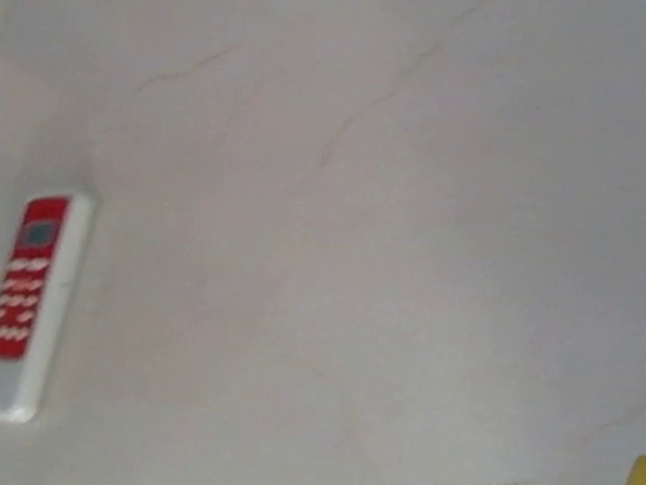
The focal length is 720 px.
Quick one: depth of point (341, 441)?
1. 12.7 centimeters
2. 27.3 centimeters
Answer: 2
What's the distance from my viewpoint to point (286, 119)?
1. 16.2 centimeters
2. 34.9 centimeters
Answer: 2
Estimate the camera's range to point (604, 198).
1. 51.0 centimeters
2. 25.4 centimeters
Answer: 2
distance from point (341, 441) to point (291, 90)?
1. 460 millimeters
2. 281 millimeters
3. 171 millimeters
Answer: 3
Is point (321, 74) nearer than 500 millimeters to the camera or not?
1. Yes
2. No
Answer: 1
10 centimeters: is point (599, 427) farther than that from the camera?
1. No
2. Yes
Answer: 2
